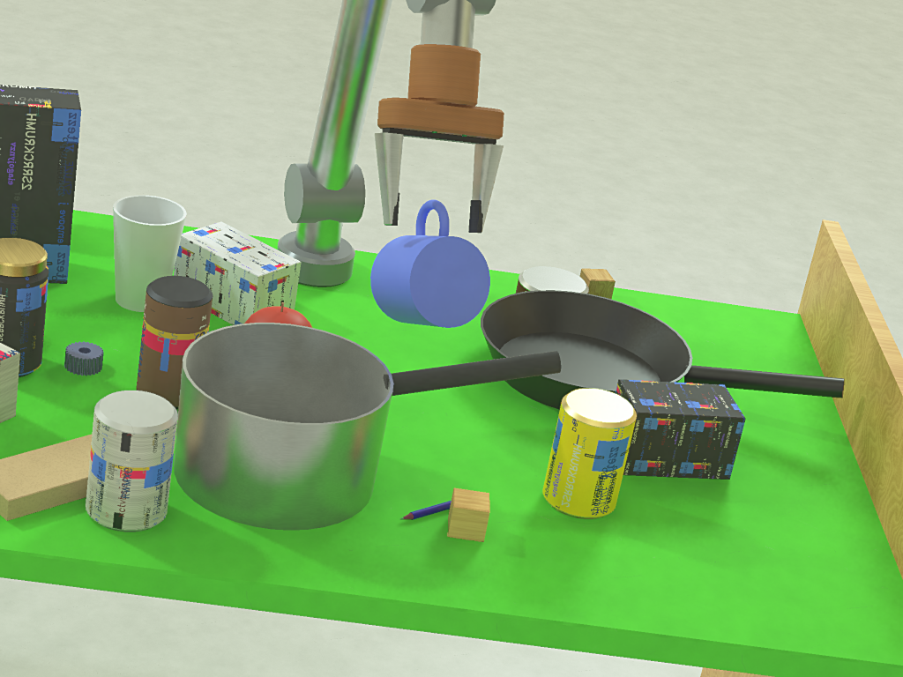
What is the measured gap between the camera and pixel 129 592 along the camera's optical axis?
173.5 centimetres

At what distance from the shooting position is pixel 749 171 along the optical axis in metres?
4.902

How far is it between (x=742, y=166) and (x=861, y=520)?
3.004 metres

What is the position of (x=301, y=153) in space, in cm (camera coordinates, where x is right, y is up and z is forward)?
(-34.7, 42.6, 452.3)

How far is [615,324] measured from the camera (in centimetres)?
227.8

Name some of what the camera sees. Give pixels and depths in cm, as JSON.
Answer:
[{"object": "cup", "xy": [144, 245], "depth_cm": 211.6}, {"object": "box", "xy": [682, 429], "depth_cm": 199.7}]

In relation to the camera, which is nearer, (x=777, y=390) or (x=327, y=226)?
(x=777, y=390)

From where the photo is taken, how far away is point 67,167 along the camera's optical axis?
2.129 m

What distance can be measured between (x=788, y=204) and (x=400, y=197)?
3.271 ft

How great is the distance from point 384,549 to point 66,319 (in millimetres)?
515

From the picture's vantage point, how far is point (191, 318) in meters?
1.937

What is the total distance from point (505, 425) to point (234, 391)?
0.983ft

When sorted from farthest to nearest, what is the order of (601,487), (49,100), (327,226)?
(327,226), (49,100), (601,487)

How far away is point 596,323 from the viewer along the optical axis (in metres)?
2.283

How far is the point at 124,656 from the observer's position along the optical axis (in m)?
2.738

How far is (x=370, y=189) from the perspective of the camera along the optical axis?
440.1 centimetres

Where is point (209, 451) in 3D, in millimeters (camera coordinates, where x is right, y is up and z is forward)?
(-222, -104, 1799)
